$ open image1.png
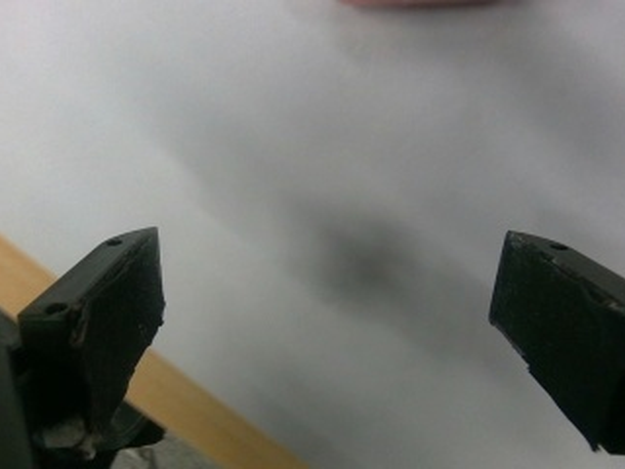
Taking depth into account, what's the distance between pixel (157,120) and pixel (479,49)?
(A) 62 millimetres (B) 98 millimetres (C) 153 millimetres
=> (B)
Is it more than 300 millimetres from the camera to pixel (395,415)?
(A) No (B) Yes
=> (A)
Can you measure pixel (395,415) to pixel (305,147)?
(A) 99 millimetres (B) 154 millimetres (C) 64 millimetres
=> (A)
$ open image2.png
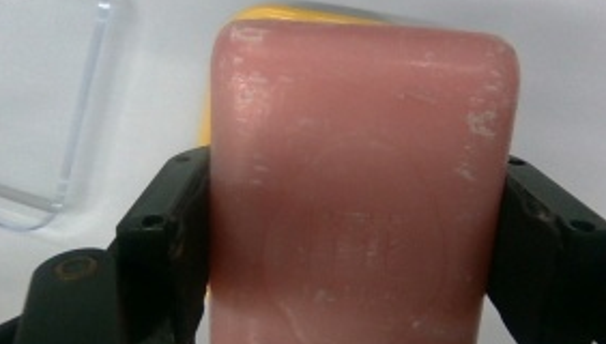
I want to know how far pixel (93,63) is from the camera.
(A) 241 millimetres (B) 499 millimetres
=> (A)
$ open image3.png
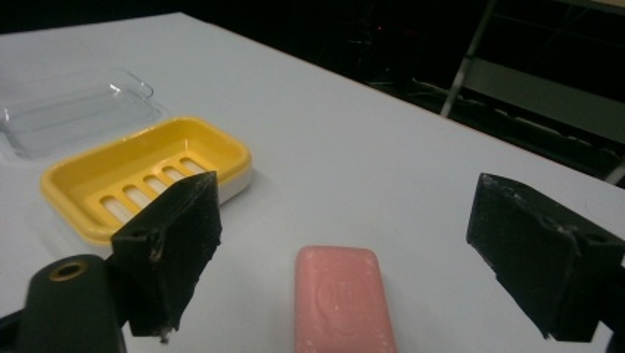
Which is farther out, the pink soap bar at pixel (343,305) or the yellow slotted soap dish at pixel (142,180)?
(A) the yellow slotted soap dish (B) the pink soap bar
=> (A)
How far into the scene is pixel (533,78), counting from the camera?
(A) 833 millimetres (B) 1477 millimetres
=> (B)
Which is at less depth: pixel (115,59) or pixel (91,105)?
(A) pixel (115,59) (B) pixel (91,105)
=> (B)
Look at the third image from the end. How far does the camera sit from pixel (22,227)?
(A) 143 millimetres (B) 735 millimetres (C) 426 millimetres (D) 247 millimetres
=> (A)
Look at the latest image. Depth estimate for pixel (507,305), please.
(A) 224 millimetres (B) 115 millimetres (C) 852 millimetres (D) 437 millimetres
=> (A)
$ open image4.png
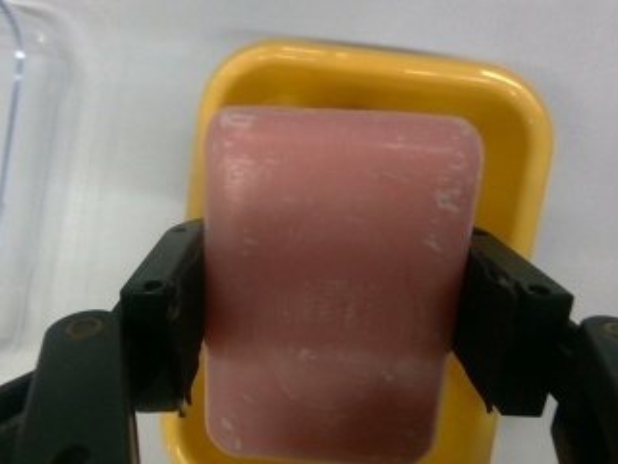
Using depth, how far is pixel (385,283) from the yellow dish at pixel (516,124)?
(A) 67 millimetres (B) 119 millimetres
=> (A)
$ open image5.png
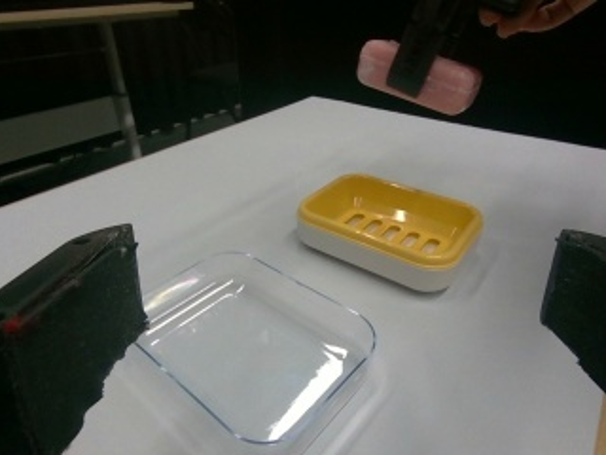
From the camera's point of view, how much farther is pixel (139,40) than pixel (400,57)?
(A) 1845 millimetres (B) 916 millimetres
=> (A)
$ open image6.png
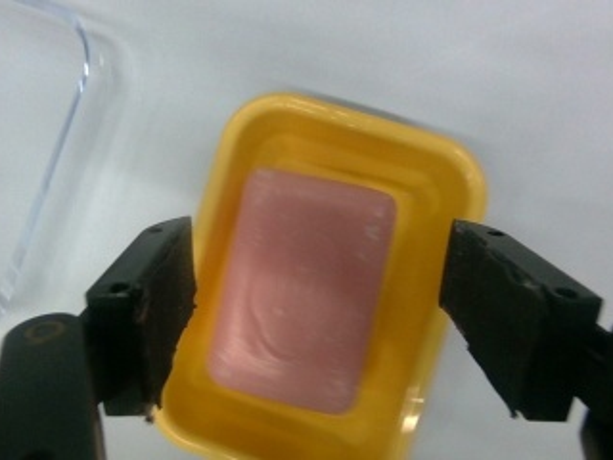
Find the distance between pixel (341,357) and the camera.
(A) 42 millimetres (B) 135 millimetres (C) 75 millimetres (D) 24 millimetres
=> (B)
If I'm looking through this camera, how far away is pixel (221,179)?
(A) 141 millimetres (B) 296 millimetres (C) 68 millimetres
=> (A)
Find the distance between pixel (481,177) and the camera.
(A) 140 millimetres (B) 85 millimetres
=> (A)
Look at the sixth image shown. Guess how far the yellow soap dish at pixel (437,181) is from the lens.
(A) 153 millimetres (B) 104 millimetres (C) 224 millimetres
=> (A)
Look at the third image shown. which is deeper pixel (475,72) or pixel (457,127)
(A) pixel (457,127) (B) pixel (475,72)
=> (B)
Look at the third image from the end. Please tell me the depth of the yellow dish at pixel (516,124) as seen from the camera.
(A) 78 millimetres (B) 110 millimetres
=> (B)
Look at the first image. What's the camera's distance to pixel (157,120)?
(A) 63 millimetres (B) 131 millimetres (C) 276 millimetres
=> (B)
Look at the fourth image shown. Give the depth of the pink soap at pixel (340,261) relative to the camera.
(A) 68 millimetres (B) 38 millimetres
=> (A)
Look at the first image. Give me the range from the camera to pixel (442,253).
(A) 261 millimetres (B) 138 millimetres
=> (B)
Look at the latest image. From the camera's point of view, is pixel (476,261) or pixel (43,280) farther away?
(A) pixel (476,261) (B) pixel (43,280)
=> (B)
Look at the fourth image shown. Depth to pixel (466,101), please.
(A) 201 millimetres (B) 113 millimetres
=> (B)
